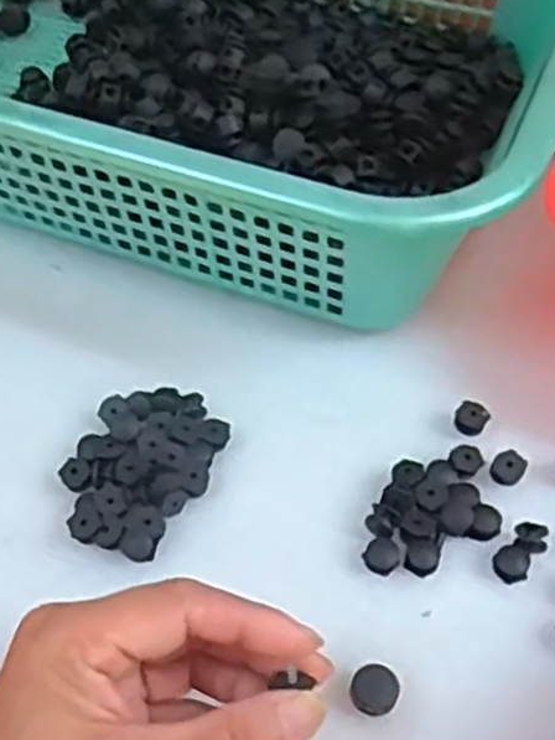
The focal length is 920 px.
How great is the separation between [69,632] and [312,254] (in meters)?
0.199

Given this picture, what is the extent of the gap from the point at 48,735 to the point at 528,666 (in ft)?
0.617

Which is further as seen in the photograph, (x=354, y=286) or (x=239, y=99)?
(x=239, y=99)

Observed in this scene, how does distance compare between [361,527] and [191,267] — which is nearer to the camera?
[361,527]

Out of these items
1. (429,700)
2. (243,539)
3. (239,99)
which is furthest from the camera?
(239,99)

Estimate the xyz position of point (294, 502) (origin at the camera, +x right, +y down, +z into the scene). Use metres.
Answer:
(0.007, 0.056, 0.384)

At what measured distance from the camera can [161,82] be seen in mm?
512

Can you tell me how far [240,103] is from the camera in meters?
0.489

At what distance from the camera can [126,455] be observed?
1.256ft

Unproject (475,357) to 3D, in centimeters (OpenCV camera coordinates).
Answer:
(9.0, -0.5, 43.6)

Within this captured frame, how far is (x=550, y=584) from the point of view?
1.190ft

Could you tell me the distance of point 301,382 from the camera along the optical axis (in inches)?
16.67

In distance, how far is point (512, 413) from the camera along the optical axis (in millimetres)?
413

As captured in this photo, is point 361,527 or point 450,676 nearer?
point 450,676

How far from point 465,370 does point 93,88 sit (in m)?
0.246

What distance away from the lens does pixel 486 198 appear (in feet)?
1.142

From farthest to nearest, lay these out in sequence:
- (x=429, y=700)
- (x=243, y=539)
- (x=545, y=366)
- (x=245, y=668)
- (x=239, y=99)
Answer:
(x=239, y=99)
(x=545, y=366)
(x=243, y=539)
(x=429, y=700)
(x=245, y=668)

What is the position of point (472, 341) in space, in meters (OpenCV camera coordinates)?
(0.090, -0.012, 0.443)

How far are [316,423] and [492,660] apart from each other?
12.4 cm

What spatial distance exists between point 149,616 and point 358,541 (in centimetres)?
13.1

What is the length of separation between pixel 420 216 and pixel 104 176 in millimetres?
141

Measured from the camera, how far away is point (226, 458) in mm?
397

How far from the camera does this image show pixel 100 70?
501 millimetres
